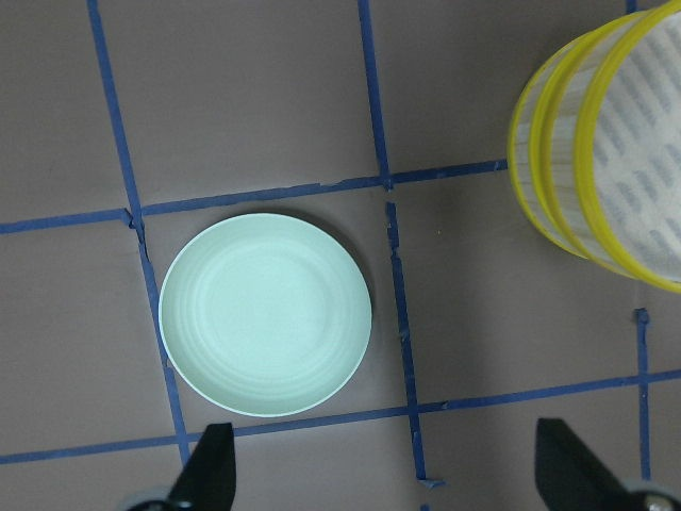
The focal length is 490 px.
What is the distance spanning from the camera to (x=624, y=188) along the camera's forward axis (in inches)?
15.54

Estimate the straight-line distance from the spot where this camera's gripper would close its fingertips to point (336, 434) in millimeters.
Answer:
381

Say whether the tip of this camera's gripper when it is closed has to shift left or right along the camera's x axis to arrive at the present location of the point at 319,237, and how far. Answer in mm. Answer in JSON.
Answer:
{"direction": "left", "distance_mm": 35}

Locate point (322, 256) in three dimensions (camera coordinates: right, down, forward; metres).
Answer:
(-0.020, -0.001, 0.477)

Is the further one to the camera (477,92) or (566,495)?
(477,92)

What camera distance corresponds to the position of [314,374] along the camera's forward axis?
0.489m

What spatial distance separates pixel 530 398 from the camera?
51.6 centimetres

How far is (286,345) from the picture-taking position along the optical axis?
1.616 ft

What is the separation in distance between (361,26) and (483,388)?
375 mm

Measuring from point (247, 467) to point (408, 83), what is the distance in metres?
0.422

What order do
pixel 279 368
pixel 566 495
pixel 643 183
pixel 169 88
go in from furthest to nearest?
pixel 279 368
pixel 169 88
pixel 643 183
pixel 566 495

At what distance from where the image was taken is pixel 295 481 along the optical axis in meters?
0.527

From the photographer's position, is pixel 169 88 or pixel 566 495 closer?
pixel 566 495

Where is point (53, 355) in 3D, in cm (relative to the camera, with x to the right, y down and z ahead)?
(-29.2, 9.8, 49.6)

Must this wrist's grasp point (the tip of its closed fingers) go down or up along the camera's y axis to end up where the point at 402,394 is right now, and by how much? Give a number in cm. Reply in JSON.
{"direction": "down", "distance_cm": 8.5}

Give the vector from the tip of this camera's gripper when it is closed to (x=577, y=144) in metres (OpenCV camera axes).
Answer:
(0.161, -0.141, 0.205)

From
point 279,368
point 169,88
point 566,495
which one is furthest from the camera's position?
point 279,368

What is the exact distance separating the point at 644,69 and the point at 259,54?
320 mm

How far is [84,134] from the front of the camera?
1.508ft

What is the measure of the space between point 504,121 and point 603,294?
0.662 feet

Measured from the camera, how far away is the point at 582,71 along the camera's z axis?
38.0 cm

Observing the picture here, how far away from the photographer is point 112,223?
47.4cm

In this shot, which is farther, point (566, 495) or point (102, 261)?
point (102, 261)

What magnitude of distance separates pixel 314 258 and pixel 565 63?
0.902 feet

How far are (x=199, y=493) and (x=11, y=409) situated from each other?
19.99 inches

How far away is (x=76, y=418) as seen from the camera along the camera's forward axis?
50.9cm

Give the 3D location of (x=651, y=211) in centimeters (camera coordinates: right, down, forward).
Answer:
(24.7, -3.7, 39.5)
